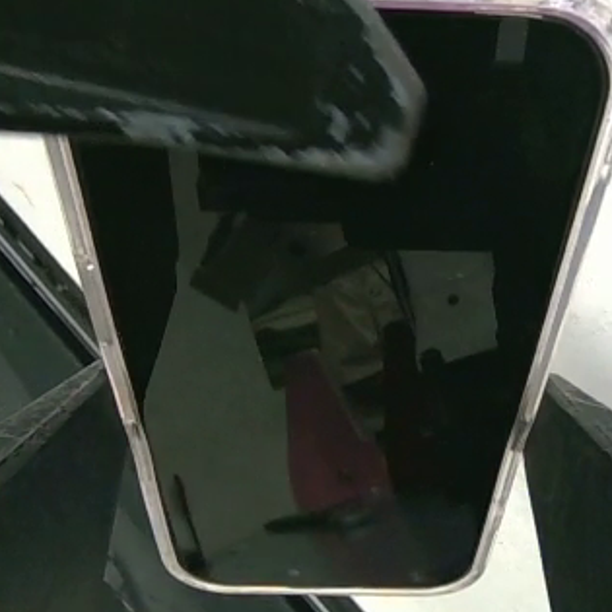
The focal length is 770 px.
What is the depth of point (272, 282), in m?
0.114
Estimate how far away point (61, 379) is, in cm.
35.5
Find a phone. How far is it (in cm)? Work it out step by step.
Pixel: (329, 346)
Endpoints: (82, 273), (574, 273)
Size in pixels = 574 - 82 = 492 px
Real size: about 7.2 cm
Depth = focal length * real size / size in pixels = 770 * 7.2 / 492 = 11.3 cm
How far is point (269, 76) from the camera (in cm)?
7.9
